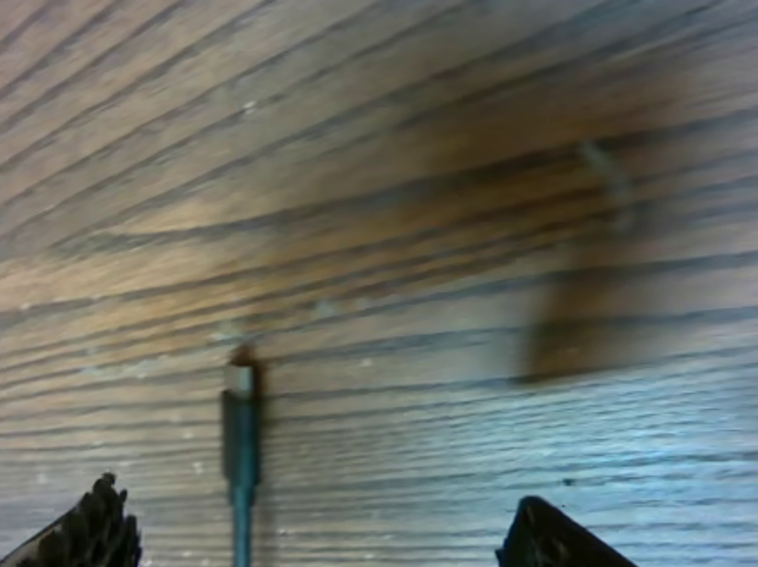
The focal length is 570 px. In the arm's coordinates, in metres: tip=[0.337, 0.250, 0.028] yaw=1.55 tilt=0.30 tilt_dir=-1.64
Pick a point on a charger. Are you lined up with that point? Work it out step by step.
Charger: at (242, 437)
Where the gripper would land: (380, 412)
Offset right in the image ≈ -0.032 m
Offset up in the image ≈ -0.012 m
Image right, in the arm's axes = (cos(yaw), sin(yaw)) = (cos(1.55), sin(1.55)) = (0.021, 1.000)
Image up, in the arm's axes = (-sin(yaw), cos(yaw)) = (-1.000, 0.021)
Move = offset right × image right + offset up × image up = -0.032 × (0.021, 1.000) + (-0.012) × (-1.000, 0.021) = (0.011, -0.032) m
Goal = tip + move = (0.337, 0.250) + (0.011, -0.032) = (0.348, 0.218) m
Length of the move = √(0.011² + (-0.032)²) = 0.034 m
Lined up (within 0.02 m)? 0.034 ≥ 0.02, so no
